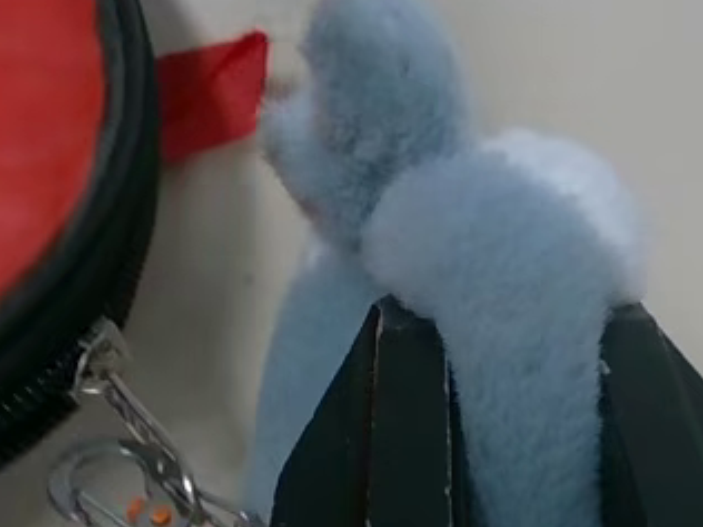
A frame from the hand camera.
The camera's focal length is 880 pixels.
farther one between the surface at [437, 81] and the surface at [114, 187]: the surface at [114, 187]
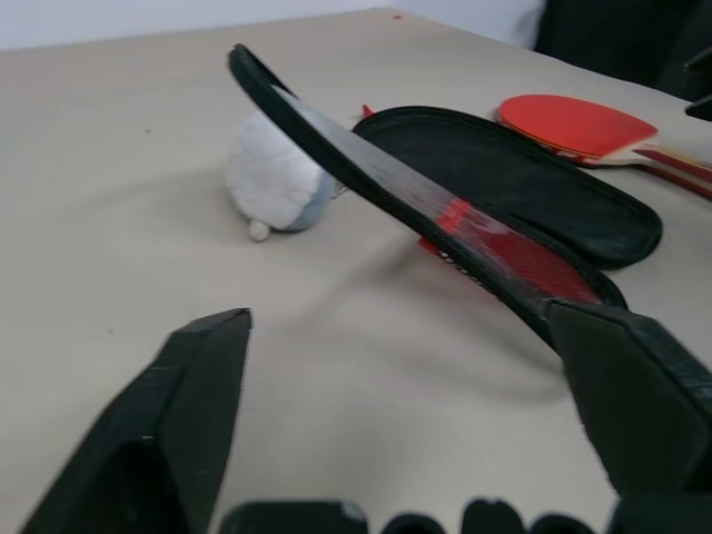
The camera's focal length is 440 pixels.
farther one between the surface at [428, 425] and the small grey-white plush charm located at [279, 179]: the small grey-white plush charm located at [279, 179]
